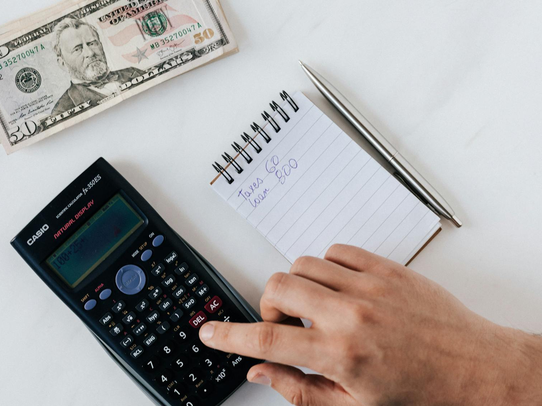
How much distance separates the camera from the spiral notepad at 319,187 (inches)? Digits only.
17.0
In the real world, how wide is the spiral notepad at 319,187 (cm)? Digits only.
8.4
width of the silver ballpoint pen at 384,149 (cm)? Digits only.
0.8
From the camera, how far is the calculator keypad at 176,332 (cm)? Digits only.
42.0
